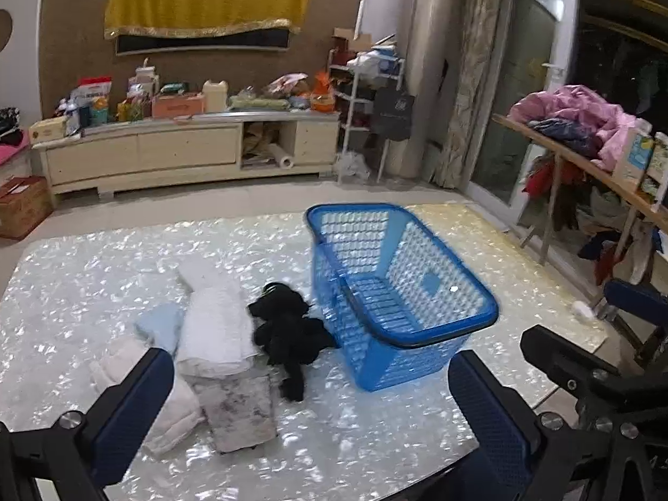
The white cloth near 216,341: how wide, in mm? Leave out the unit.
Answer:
90
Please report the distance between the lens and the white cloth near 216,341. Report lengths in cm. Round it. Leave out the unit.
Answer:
39
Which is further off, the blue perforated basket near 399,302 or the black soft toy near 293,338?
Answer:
blue perforated basket
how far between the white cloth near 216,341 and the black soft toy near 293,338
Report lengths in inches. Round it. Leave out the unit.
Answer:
4
